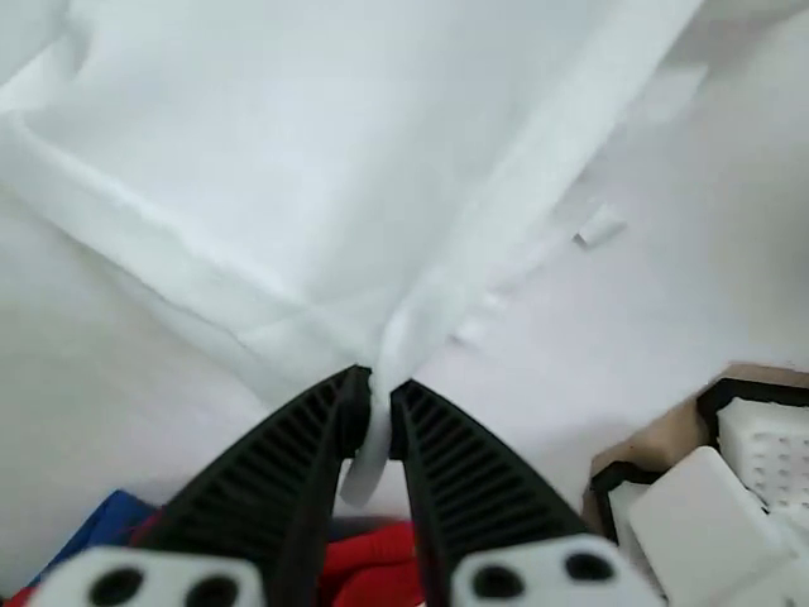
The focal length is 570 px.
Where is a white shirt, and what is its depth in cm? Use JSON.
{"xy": [317, 152], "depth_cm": 17.1}
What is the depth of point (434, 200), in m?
0.171
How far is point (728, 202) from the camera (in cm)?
18.6
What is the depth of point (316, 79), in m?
0.162
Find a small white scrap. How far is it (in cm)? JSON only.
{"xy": [597, 228], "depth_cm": 18.7}
